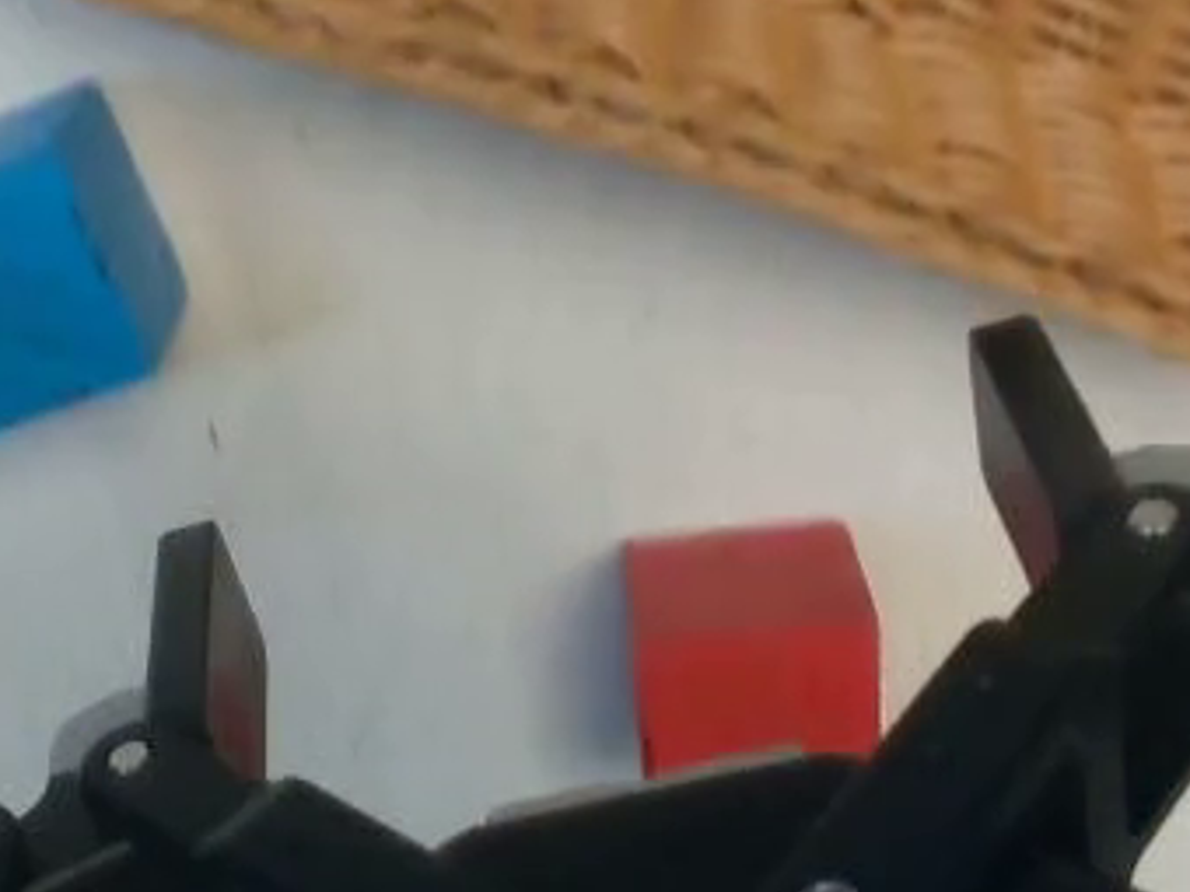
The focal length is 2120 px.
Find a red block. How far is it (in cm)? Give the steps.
Position in the image: (754, 641)
Edges: (631, 658), (878, 632)
Apparent size = √((878 - 631)² + (658 - 632)²) = 248 px
Actual size ≈ 4.9 cm
Depth = focal length × actual size / apparent size = 2120 × 4.9 / 248 = 41.9 cm
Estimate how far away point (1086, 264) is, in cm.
37.8
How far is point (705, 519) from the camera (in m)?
0.470
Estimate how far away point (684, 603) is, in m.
0.444
